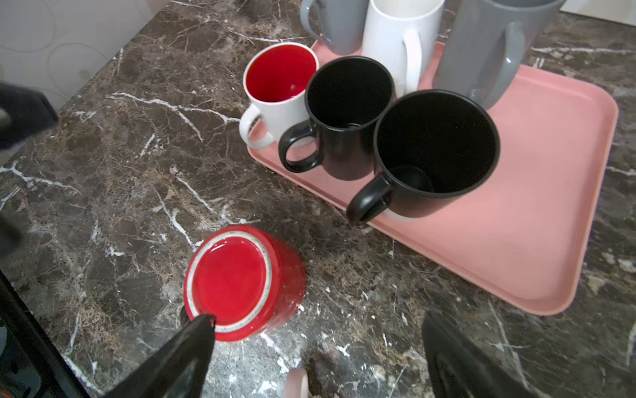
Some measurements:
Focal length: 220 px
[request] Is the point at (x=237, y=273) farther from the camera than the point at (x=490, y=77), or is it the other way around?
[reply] the point at (x=490, y=77)
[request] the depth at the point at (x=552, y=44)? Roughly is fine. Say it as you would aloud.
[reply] thirty-one centimetres
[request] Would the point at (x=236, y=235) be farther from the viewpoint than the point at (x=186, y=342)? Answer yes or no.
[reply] yes
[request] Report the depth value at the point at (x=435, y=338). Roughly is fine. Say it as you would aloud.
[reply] eight centimetres
